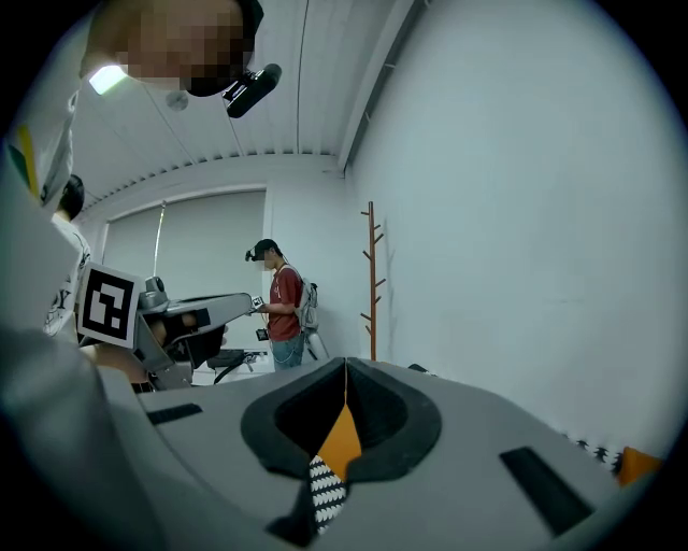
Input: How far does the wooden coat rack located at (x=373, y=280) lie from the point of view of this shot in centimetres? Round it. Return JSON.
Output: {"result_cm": 105}
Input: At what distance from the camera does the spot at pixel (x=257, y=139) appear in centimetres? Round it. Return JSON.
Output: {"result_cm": 148}
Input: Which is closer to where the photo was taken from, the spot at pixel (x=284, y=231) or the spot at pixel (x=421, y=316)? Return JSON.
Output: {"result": "spot at pixel (x=421, y=316)"}
